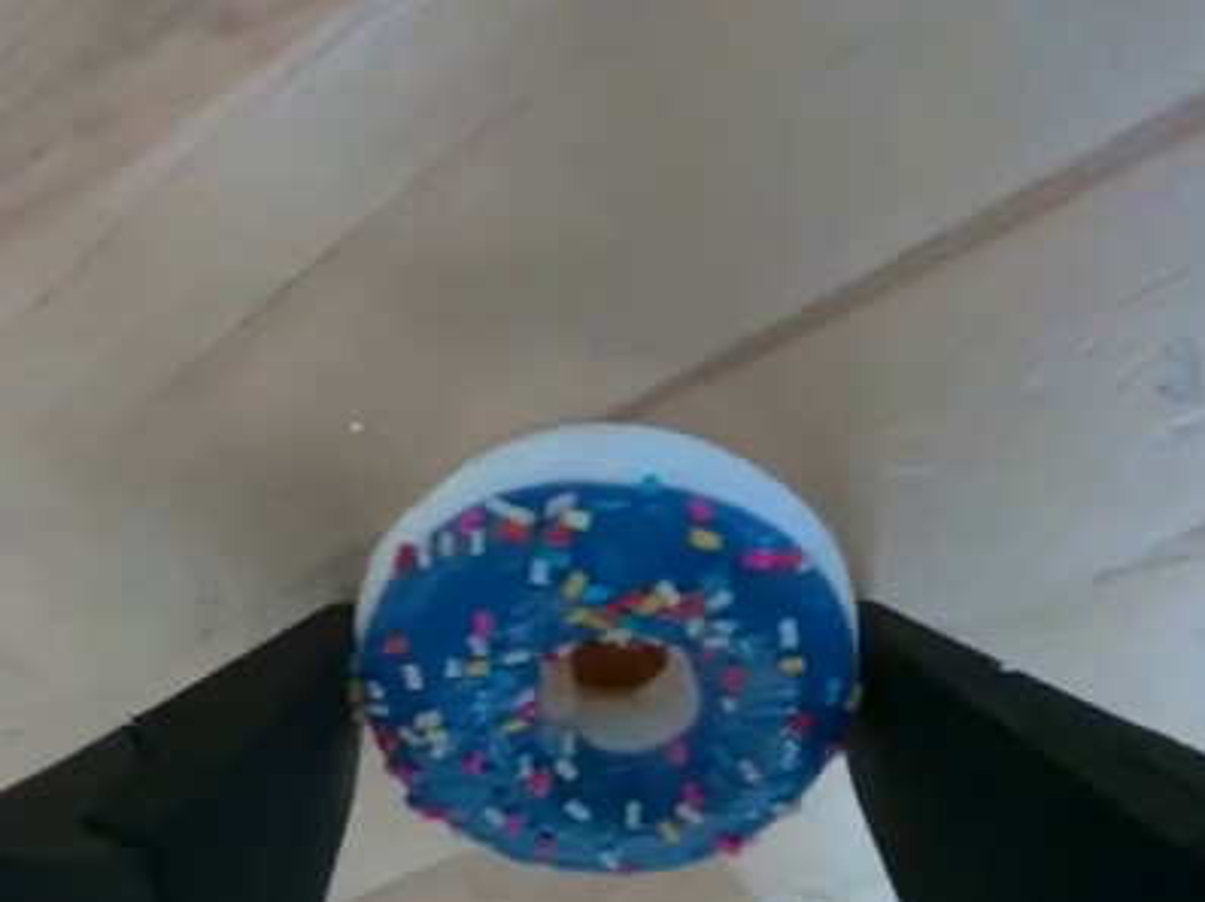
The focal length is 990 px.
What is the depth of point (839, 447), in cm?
10.1
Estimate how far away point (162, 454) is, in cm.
10.1
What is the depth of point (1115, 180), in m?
0.09
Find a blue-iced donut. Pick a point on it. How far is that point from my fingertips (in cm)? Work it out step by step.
Where the fingertips would meet: pixel (608, 654), depth ~ 11.0 cm
Blue-iced donut: pixel (654, 551), depth ~ 8.5 cm
Ahead = object depth - fingertip depth = 8.5 - 11.0 = -2.5 cm
Right of the fingertips ~ 0.2 cm
Down from the fingertips ~ -1.3 cm
Total distance = sqrt(ahead**2 + right**2 + down**2) = sqrt((-2.5)**2 + 0.2**2 + (-1.3)**2) = 2.8 cm
